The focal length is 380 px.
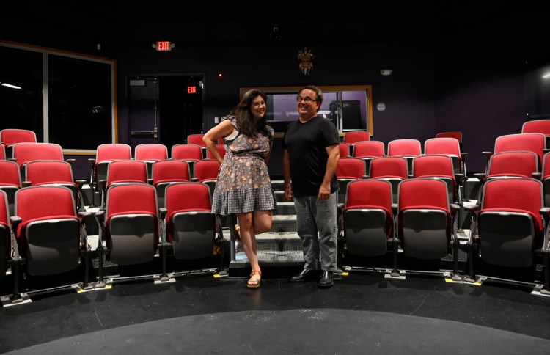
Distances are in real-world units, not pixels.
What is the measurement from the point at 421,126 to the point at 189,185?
4.59 m

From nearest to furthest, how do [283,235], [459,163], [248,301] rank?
[248,301] → [283,235] → [459,163]

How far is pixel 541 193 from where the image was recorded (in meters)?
2.39

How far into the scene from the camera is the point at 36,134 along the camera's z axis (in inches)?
211

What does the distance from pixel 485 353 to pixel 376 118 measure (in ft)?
17.1

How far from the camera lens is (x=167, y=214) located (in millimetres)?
2738

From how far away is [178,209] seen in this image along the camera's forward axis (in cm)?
276

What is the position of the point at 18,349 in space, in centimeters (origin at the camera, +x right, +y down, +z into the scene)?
(-104, 70, 153)

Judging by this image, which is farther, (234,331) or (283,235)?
(283,235)

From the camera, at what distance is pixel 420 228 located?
253 centimetres

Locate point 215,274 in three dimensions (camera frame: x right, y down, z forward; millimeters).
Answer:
(-423, 696, 2697)

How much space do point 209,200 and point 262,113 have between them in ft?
2.92

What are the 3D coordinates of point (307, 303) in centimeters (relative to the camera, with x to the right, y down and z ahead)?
(18, 70, 211)

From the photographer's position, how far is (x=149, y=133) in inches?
241

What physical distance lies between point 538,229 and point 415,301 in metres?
0.91

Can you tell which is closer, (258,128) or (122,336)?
(122,336)

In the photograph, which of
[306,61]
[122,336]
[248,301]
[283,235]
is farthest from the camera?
[306,61]

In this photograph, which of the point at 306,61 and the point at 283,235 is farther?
the point at 306,61

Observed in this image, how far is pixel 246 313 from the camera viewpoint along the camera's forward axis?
5.89 ft

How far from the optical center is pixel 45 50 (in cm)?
540

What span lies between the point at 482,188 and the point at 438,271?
37.2 inches

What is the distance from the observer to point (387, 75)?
241 inches

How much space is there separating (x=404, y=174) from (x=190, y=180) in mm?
1975
